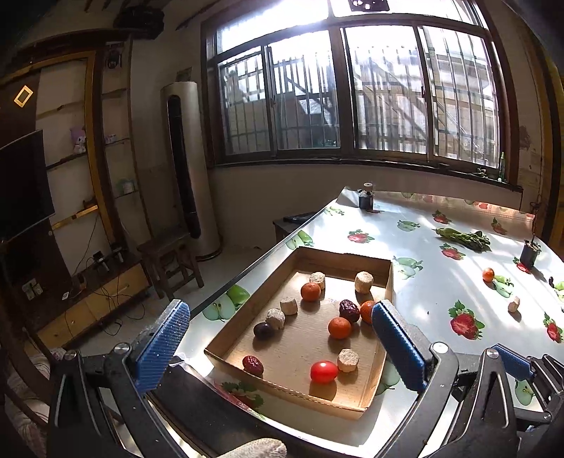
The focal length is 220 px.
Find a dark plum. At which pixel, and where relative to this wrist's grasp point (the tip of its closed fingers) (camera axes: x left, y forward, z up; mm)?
(263,330), offset (24, 158, -98)

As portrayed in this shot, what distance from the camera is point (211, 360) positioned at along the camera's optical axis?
24.0 centimetres

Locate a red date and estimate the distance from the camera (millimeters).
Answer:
[253,365], 234 millimeters

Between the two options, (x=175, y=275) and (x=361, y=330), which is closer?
(x=361, y=330)

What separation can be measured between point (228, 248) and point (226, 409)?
213.3 cm

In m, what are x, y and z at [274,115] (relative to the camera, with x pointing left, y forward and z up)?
(0.054, 1.647, 1.045)

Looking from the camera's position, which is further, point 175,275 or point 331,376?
point 175,275

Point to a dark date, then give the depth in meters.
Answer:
(349, 310), 0.296 meters

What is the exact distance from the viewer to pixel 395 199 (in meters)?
0.765

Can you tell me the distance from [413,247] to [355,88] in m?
1.377

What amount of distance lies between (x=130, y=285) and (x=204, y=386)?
5.202 ft

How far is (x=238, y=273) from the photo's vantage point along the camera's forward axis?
1828 millimetres

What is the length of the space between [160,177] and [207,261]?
3.034 feet

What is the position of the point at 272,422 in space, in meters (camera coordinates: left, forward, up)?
(0.009, 0.162, -0.189)

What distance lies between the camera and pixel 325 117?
4.856 ft

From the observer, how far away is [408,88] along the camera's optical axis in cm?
105.2

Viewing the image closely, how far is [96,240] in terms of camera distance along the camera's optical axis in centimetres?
135.5

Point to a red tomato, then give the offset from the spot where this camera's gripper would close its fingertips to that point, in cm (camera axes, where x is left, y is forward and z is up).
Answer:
(323, 372), offset (-4.8, 7.6, -11.7)

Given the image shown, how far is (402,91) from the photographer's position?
3.575ft

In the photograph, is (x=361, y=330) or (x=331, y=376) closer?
(x=331, y=376)

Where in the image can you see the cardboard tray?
[388, 278]

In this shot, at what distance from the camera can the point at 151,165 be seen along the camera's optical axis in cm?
160.0
